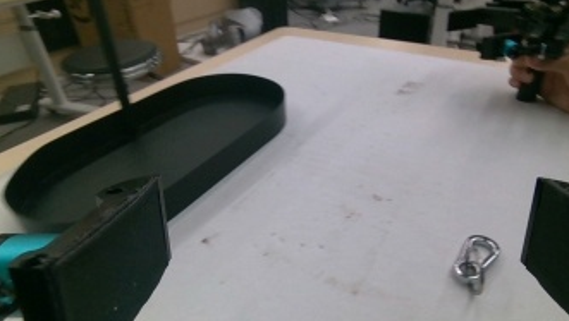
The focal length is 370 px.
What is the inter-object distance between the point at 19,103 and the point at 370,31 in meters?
2.385

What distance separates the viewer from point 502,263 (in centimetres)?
25.1

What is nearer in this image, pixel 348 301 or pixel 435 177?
pixel 348 301

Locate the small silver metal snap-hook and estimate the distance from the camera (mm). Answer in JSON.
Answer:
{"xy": [475, 263], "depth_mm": 247}

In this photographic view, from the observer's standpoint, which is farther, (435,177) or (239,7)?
(239,7)

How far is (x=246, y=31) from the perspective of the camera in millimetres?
2403

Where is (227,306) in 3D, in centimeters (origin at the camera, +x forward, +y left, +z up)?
(23.9, 3.6, -9.4)

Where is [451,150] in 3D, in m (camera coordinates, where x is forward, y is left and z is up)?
(0.372, -0.171, 0.011)

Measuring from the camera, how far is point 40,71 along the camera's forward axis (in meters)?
1.796

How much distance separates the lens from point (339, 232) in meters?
0.287

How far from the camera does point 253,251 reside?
0.276m

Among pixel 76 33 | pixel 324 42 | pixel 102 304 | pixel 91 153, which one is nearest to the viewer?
pixel 102 304

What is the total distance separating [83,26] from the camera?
7.277ft

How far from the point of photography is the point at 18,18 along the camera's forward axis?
166.4 centimetres

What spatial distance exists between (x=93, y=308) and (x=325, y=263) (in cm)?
21.4

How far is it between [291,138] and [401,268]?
19.9 cm

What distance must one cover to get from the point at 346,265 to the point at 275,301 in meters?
0.056

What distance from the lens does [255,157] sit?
0.381 m
